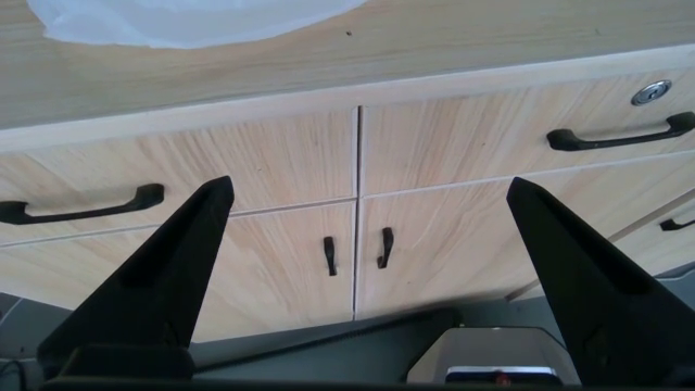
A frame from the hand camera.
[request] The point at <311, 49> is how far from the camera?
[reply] The camera is 23.5 centimeters from the point at <311, 49>.
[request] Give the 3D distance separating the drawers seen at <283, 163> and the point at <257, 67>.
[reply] Estimated: 7.6 centimeters.
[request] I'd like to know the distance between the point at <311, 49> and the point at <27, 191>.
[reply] Looks like 23.5 centimeters.
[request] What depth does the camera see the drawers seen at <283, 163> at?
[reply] Maybe 28.1 centimeters.
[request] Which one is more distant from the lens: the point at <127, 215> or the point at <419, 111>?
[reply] The point at <127, 215> is the farther one.
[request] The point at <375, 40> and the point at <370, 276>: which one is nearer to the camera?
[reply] The point at <375, 40> is closer to the camera.
